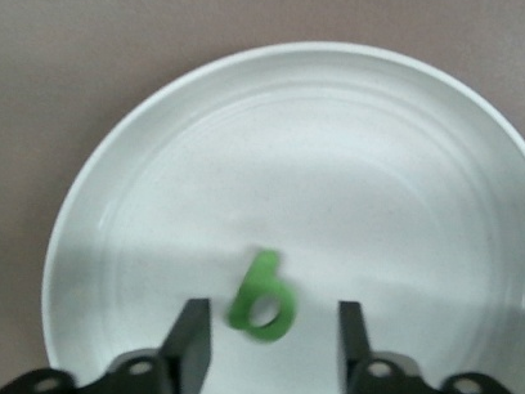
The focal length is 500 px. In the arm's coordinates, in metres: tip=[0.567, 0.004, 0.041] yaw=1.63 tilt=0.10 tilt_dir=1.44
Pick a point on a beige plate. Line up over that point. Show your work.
Beige plate: at (436, 175)
Spot straight below the gripper: (273, 287)
Offset right in the picture ≈ 0.067 m
Offset up in the picture ≈ 0.043 m
Picture right, in the arm's axes = (cos(yaw), sin(yaw)) = (cos(1.63), sin(1.63)) = (-0.059, 0.998)
Picture up, in the arm's axes = (-sin(yaw), cos(yaw)) = (-0.998, -0.059)
Move = offset right × picture right + offset up × picture up = 0.067 × (-0.059, 0.998) + 0.043 × (-0.998, -0.059) = (-0.047, 0.064) m
Goal = tip + move = (0.567, 0.004) + (-0.047, 0.064) = (0.520, 0.068) m
Distance to move = √((-0.047)² + 0.064²) = 0.079 m
Already lined up (within 0.02 m)? 0.079 ≥ 0.02, so no
